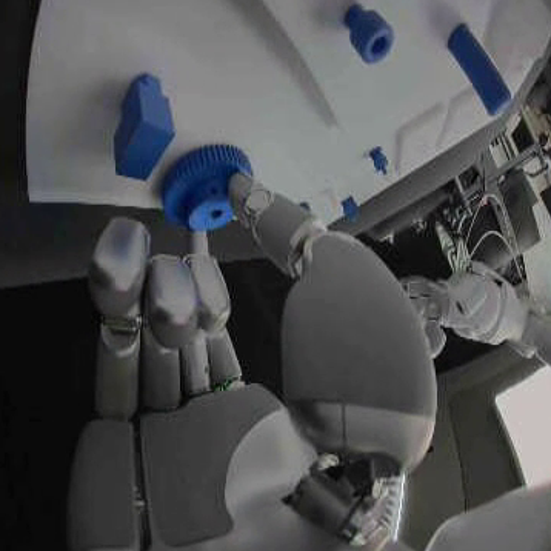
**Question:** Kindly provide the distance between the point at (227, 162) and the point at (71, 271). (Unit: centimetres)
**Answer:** 19.1 centimetres.

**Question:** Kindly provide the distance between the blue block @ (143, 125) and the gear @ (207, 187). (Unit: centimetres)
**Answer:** 6.1 centimetres.

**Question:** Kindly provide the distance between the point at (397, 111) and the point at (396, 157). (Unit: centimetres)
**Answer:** 9.1 centimetres.

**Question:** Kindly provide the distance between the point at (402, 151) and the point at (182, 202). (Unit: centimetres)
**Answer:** 21.6 centimetres.

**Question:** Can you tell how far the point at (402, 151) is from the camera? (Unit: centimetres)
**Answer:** 18.5 centimetres.

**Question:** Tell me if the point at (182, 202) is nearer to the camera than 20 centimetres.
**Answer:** Yes.

